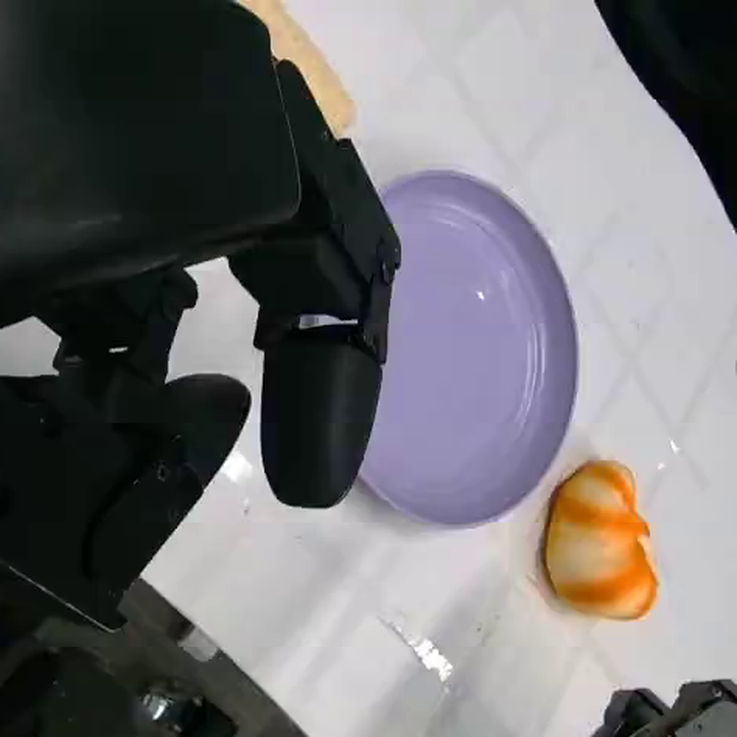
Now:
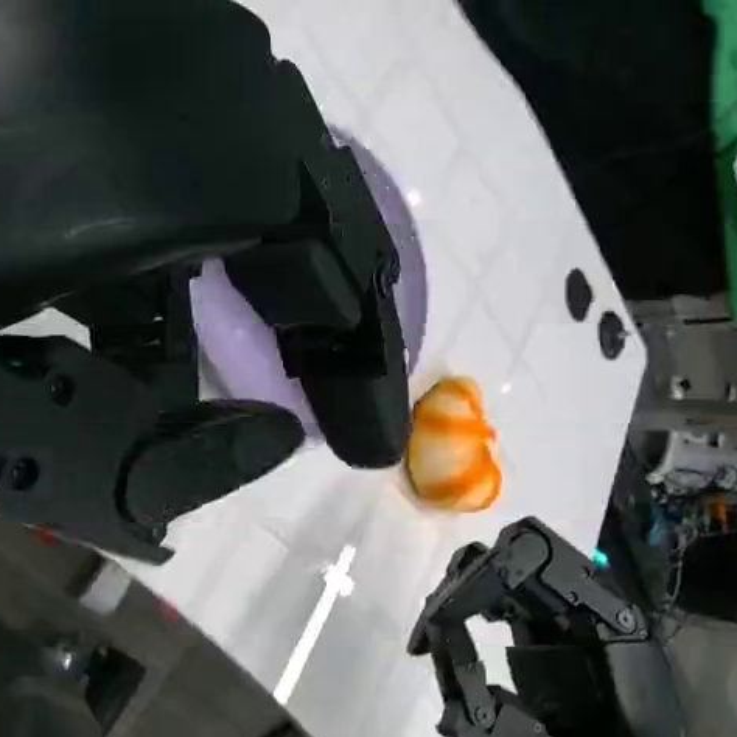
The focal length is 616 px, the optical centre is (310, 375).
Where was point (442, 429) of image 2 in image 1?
[587, 522]
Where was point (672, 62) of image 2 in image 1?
out of view
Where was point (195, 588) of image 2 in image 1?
[299, 683]
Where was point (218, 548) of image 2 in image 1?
[328, 639]
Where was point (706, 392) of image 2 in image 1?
out of view
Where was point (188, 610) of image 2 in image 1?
[291, 707]
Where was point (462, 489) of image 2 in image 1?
[610, 593]
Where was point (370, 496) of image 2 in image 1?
[501, 593]
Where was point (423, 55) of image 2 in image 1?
[581, 107]
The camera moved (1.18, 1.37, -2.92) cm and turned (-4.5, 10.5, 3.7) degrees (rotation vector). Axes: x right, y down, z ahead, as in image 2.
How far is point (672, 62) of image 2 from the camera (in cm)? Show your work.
Match in image 1: out of view, so can't triangulate
Estimated depth: about 71.9 cm
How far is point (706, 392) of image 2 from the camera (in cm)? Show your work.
Match in image 1: out of view, so can't triangulate
Estimated depth: about 241.4 cm
